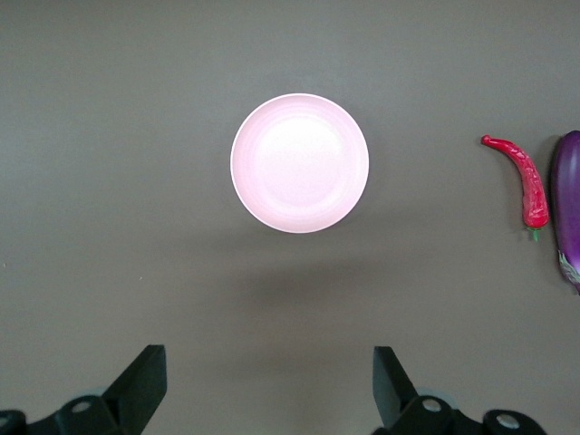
> Do you know how wide the bare pink plate at (x=299, y=163) is? Measure in centimetres. A rough figure will do.
20cm
> What is the Euclidean distance between the red chili at (x=525, y=177) and the bare pink plate at (x=299, y=163)? Measure in centimetres. A rough figure will do.
33cm
